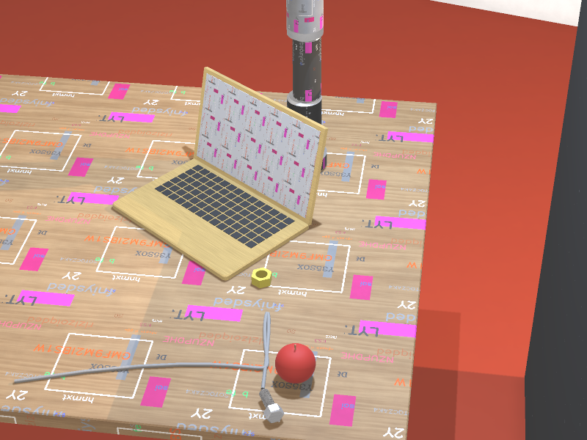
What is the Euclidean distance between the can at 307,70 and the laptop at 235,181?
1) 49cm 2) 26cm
2
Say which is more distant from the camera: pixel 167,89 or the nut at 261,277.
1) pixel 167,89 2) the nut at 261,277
1
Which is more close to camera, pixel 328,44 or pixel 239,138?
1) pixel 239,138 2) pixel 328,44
1
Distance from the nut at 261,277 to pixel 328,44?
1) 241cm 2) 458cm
1
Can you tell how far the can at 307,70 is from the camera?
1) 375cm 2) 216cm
2
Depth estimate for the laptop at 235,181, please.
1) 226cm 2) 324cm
1
